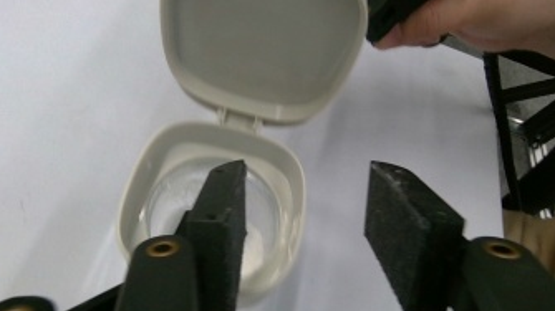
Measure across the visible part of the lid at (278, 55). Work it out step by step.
Physical size ≈ 7.5 cm
Opposite edges: (166, 55), (355, 55)
Apparent size = 355 - 166 = 189 px
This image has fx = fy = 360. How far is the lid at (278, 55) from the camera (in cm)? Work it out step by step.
Depth = focal length × physical size / apparent size = 360 × 7.5 / 189 = 14.3 cm
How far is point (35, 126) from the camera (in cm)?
25.7
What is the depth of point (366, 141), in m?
0.31
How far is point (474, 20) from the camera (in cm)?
18.8
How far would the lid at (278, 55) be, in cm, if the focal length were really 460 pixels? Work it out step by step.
Depth = focal length × physical size / apparent size = 460 × 7.5 / 189 = 18.3 cm
